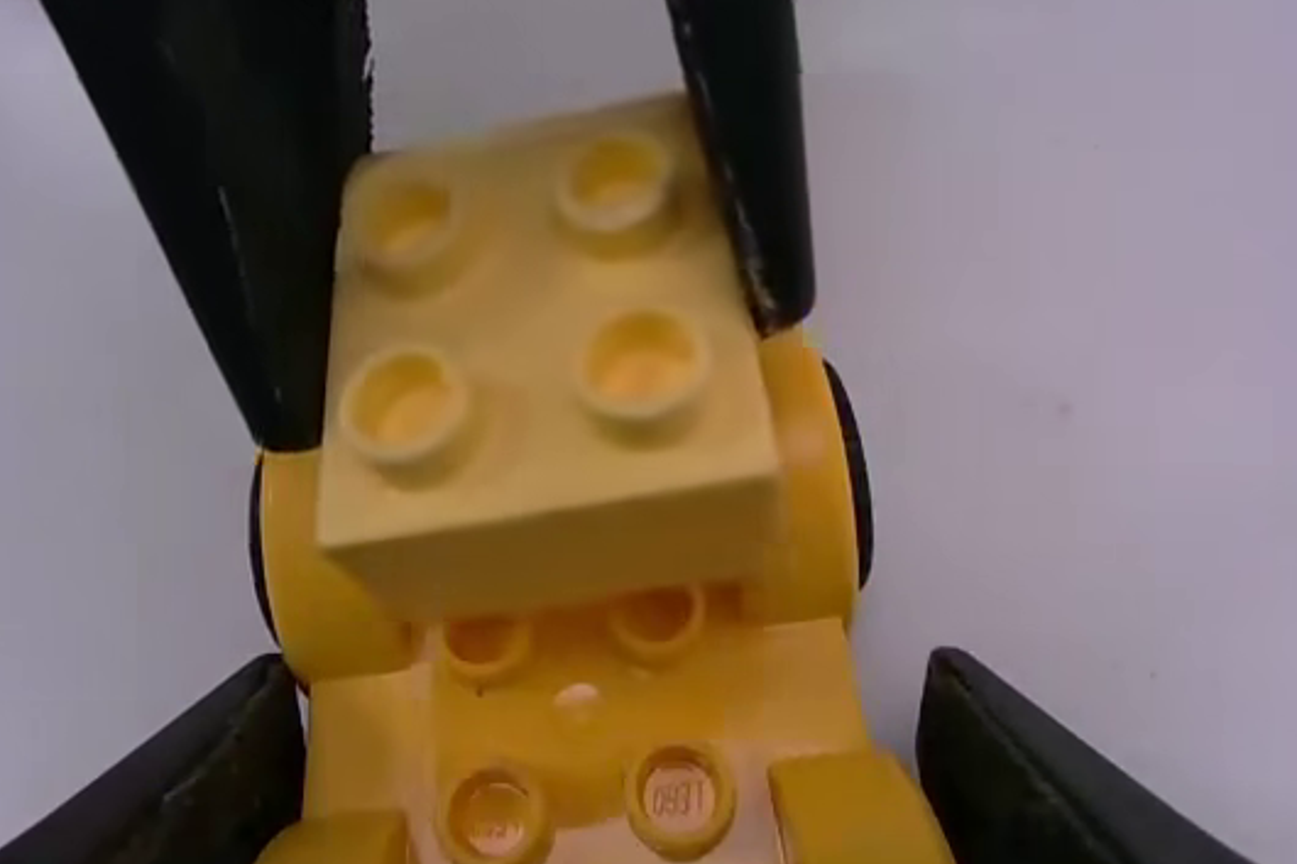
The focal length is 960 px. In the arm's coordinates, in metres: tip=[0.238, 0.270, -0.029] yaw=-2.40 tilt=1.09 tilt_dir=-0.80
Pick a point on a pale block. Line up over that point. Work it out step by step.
Pale block: at (537, 312)
Where the gripper would land: (616, 710)
Offset right in the image: about -0.003 m
Offset up in the image: about 0.020 m
Image right, in the arm's axes = (cos(yaw), sin(yaw)) = (cos(-2.40), sin(-2.40)) = (-0.737, -0.675)
Image up, in the arm's axes = (-sin(yaw), cos(yaw)) = (0.675, -0.737)
Move = offset right * image right + offset up * image up = -0.003 * (-0.737, -0.675) + 0.020 * (0.675, -0.737) = (0.016, -0.013) m
Goal = tip + move = (0.238, 0.270) + (0.016, -0.013) = (0.254, 0.257) m
Distance to move = sqrt(0.016^2 + (-0.013)^2) = 0.021 m
Lined up before the move (within 0.02 m)? 0.021 >= 0.02, so no
